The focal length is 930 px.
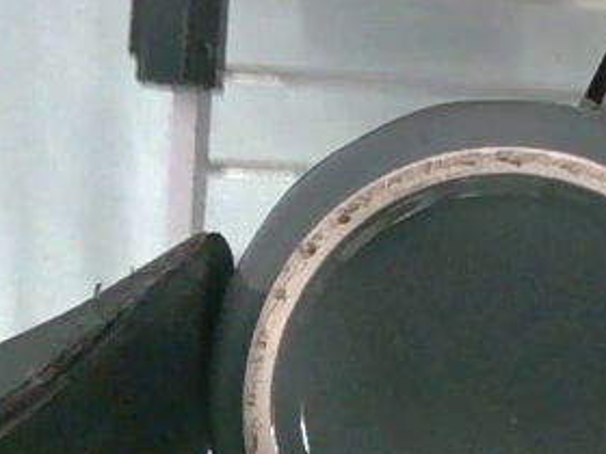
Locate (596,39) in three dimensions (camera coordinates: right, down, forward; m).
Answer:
(0.086, -0.055, 0.263)

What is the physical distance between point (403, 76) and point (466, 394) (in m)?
0.165

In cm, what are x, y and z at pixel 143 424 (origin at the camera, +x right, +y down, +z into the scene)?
(-1.7, 2.2, 11.3)

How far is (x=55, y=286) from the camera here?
11.86 inches

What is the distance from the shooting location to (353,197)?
12.6 centimetres

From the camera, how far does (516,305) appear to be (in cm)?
12.4

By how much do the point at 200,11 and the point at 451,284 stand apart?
10.2 cm

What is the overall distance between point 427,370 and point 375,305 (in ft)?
0.037

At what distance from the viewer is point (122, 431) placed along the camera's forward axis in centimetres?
10.8

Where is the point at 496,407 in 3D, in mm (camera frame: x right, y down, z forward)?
(26, 24, 125)

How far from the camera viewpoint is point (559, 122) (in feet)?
0.403

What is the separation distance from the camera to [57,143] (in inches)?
11.70

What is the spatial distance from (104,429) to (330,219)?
0.039 metres

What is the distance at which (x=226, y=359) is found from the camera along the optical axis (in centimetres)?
13.1

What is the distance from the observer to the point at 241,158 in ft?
0.942

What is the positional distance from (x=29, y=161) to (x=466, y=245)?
0.665 feet

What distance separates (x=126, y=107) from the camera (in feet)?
0.960
